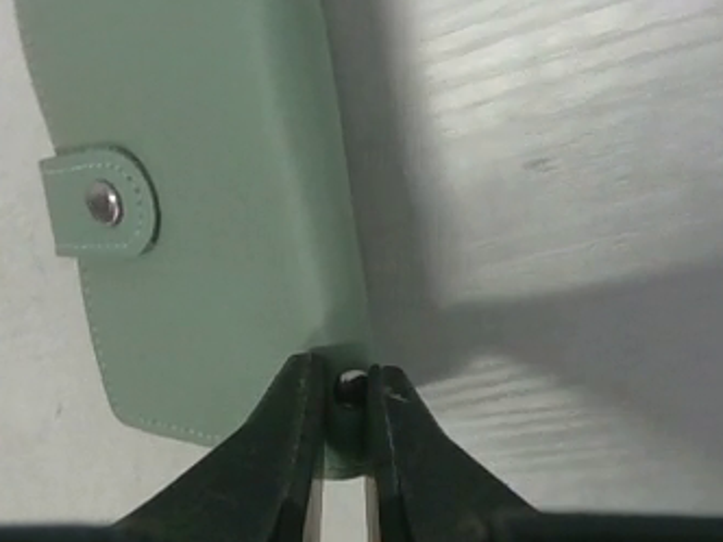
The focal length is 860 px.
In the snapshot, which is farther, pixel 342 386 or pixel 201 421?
pixel 201 421

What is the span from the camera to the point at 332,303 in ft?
0.491

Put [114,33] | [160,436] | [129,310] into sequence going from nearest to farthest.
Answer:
[114,33] < [129,310] < [160,436]

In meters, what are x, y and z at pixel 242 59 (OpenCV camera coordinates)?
(-0.020, -0.036, 0.144)

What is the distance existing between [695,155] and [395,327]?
0.065m

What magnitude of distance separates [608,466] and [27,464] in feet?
0.534

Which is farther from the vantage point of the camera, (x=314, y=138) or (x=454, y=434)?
(x=454, y=434)

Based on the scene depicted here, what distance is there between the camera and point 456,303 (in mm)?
161

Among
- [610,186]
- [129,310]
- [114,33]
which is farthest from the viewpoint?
[129,310]

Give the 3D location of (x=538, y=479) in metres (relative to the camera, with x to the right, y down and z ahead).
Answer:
(0.034, 0.040, 0.163)

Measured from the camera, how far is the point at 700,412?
14.5 centimetres

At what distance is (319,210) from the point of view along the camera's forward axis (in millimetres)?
146

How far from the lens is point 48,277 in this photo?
0.214 meters

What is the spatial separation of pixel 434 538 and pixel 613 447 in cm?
9.0

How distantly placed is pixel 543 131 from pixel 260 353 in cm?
6.6

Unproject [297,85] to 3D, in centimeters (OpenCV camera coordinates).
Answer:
(-1.1, -3.1, 14.2)

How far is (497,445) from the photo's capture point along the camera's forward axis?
6.50 inches

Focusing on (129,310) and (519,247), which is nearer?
(519,247)

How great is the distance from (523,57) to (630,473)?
0.249 ft

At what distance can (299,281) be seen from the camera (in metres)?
0.151

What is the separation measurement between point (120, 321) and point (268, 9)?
0.082 metres

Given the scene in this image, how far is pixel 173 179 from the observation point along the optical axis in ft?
0.541

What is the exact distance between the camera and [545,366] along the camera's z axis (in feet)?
0.512
